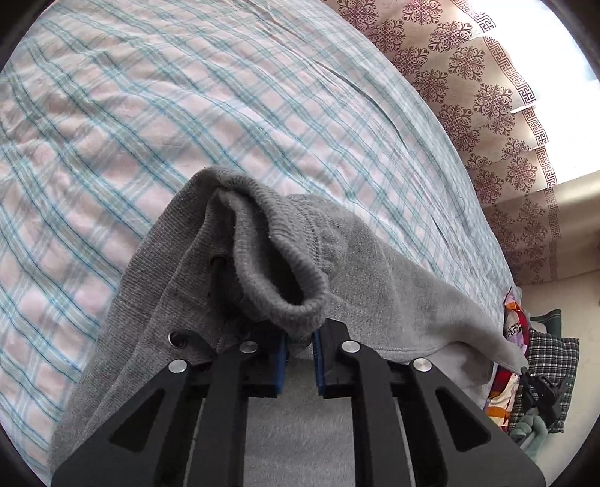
Give me the depth of the pants @ (375,285).

154 millimetres

Out of the bed @ (188,112) and the spot at pixel (388,236), which is closer in?

the bed @ (188,112)

How far do you reckon the pants @ (375,285) is from the bed @ (188,112)?

178 millimetres

From where the camera stands, is the spot at pixel (410,144) or the spot at pixel (146,286) closer?

the spot at pixel (146,286)

What distance separates the spot at pixel (450,219) from the camera?

337 millimetres

Say whether the spot at pixel (437,325) sits closer to the lens than the spot at pixel (417,202) does.

yes

